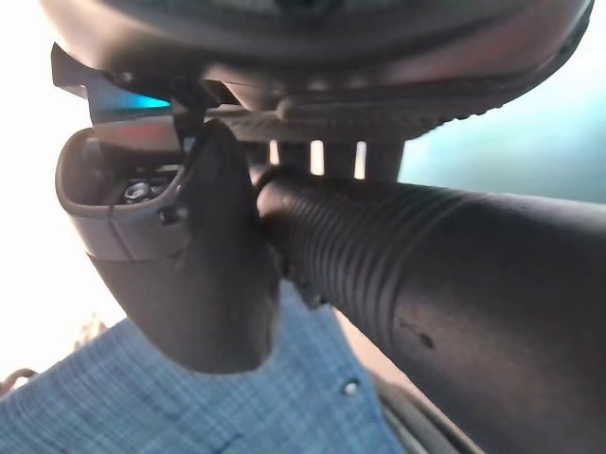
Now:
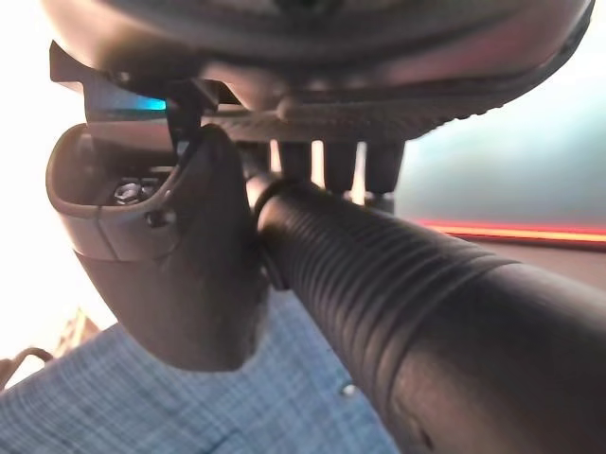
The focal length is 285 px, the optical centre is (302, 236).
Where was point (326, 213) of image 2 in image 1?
moved
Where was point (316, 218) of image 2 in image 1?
moved
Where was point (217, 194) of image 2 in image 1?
moved
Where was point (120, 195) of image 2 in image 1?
moved
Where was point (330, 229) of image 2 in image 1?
moved
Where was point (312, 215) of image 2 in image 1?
moved
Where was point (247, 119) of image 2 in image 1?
on the gripper
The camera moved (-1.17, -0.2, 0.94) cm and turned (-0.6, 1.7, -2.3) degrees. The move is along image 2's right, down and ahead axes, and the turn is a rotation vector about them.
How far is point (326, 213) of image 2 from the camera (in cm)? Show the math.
Same point in image 1: it moved, so can't triangulate
Depth by eye ≈ 7.3 cm
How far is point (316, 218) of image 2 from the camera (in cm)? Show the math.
Same point in image 1: it moved, so can't triangulate
Depth by eye ≈ 7.3 cm
